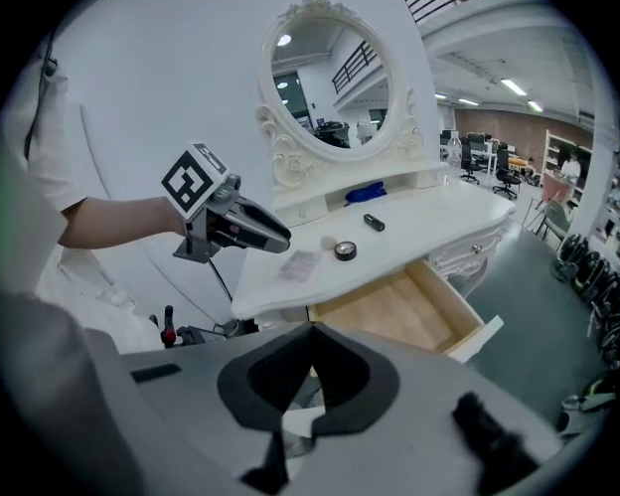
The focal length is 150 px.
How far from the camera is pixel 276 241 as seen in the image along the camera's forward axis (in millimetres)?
206

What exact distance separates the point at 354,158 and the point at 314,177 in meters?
0.172

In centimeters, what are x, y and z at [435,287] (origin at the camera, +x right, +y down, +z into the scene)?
(29.6, 9.4, 28.4)

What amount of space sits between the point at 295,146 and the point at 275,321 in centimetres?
56.4

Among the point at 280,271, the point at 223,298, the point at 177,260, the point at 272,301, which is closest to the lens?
the point at 272,301

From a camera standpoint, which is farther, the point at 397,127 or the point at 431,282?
the point at 397,127

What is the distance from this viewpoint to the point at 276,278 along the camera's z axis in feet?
1.099

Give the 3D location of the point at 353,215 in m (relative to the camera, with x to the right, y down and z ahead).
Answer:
(0.141, -0.108, 0.473)

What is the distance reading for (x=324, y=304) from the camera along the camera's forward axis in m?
0.400

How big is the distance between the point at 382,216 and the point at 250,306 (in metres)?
0.425

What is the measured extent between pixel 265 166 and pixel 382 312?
0.607 metres

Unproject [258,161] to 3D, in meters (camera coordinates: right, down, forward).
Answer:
(-0.191, -0.321, 0.498)

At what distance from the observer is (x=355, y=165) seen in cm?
53.7

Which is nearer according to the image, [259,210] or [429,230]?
[259,210]

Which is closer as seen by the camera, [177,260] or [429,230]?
[429,230]

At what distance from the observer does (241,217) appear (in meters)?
0.190

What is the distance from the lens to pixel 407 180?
0.537 meters

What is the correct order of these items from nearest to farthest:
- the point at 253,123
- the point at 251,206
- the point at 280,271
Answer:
the point at 251,206
the point at 280,271
the point at 253,123

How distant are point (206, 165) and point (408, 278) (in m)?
0.499

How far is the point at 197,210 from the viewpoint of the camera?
0.149 metres

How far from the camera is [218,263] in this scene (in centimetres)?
76.0

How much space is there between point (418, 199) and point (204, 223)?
604mm

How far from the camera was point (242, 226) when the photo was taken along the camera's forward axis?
0.180 metres
